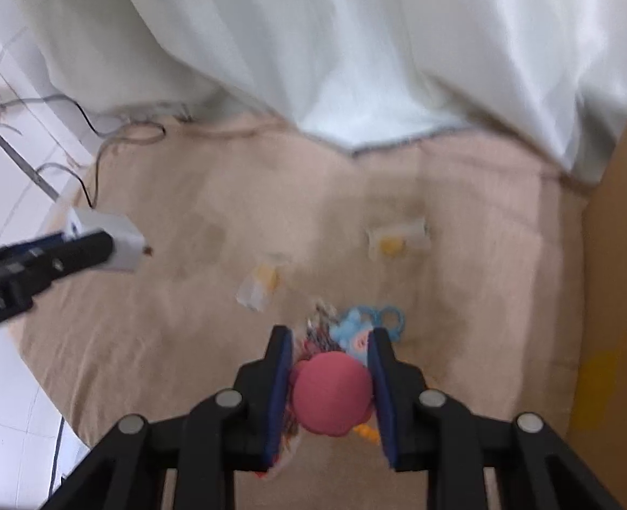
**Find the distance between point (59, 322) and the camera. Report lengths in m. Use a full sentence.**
The range from the camera to point (59, 322) is 0.355 m.

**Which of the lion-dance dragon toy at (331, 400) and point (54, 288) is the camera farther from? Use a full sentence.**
For the lion-dance dragon toy at (331, 400) versus point (54, 288), the deeper object is point (54, 288).

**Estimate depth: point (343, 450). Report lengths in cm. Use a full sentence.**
From the lens, point (343, 450) is about 20.1 cm away.

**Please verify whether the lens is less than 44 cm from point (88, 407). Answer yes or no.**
yes

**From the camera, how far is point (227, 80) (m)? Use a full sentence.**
Point (227, 80) appears at a camera distance of 0.329 m.

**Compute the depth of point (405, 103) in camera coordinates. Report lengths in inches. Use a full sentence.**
The camera sees point (405, 103) at a depth of 13.2 in.

